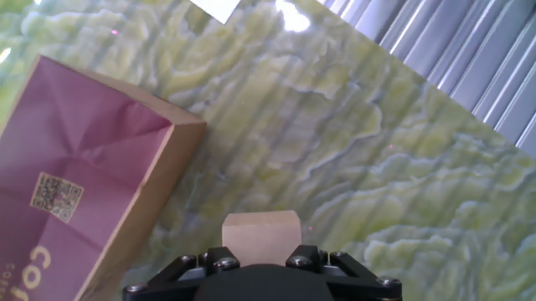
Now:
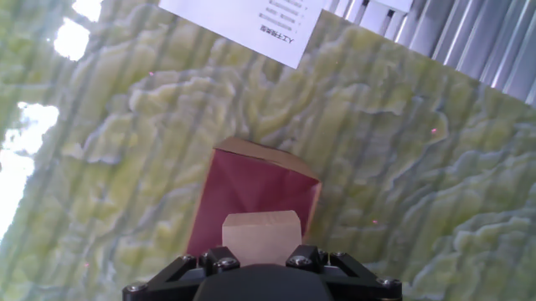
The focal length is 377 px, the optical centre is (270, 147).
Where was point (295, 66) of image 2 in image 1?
[223, 20]
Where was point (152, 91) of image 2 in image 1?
[51, 16]
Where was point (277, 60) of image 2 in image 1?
[204, 10]
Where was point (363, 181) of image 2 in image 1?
[277, 165]
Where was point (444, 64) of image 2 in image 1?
[389, 53]
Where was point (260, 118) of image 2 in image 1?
[173, 71]
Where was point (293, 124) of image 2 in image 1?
[210, 86]
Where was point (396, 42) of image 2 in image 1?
[341, 17]
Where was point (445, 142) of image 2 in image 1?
[374, 139]
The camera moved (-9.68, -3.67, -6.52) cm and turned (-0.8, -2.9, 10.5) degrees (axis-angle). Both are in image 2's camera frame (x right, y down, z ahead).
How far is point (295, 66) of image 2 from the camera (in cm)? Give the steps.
Match in image 1: (223, 20)
Lens distortion: small
Corrected for the turn = (223, 20) rotated by (0.8, 2.9, -10.5) degrees = (219, 24)
Shift in x = 219 − 295 = -76 px
Pixels from centre = 219 − 270 = -51 px
Depth = (focal length × move right − pixels from centre × move ahead) ÷ shift = (377 × (-9.68) − (-51) × (-6.52)) ÷ (-76) = (-3649.36 − 332.52) ÷ (-76) = -3981.88 ÷ (-76) = 52.4 cm
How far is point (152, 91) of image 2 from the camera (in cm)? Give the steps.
Match in image 1: (51, 16)
Lens distortion: small
Corrected for the turn = (51, 16) rotated by (0.8, 2.9, -10.5) degrees = (55, 53)
Shift in x = 55 − 152 = -97 px
Pixels from centre = 55 − 270 = -215 px
Depth = (focal length × move right − pixels from centre × move ahead) ÷ shift = (377 × (-9.68) − (-215) × (-6.52)) ÷ (-97) = (-3649.36 − 1401.8) ÷ (-97) = -5051.16 ÷ (-97) = 52.1 cm
